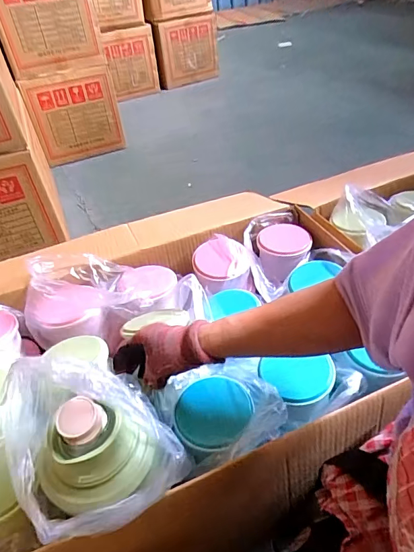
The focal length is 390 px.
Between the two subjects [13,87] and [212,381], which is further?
[13,87]

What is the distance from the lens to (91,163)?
6.338 feet

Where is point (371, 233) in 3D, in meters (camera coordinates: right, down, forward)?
(0.283, -0.073, 0.665)

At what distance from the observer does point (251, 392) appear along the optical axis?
0.511 meters

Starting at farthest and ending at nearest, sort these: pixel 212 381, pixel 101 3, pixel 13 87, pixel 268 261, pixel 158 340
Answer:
pixel 101 3 → pixel 13 87 → pixel 268 261 → pixel 212 381 → pixel 158 340

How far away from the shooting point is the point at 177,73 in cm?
257.3

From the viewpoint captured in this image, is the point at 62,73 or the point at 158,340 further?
the point at 62,73

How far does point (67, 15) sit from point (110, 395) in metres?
1.711

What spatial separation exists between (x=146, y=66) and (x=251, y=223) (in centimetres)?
220.8

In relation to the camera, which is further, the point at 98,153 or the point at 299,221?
the point at 98,153

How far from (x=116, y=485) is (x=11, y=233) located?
1.037m

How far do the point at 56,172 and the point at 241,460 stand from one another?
1750 mm

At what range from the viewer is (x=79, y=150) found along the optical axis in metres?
1.911

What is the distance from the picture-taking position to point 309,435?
461 mm

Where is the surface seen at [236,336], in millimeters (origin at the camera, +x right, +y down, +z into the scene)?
(33, 68, 438)

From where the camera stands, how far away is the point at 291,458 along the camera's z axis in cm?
47.3

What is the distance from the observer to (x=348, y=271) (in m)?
0.396

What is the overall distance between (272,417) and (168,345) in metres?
0.157

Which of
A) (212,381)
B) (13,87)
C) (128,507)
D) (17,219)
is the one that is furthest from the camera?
(13,87)

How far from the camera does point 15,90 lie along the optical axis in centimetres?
164.4

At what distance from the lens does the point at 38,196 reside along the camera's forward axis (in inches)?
47.56

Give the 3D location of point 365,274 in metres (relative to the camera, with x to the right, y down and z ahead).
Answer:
(0.150, -0.002, 0.366)

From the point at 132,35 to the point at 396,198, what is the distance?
2.143 meters
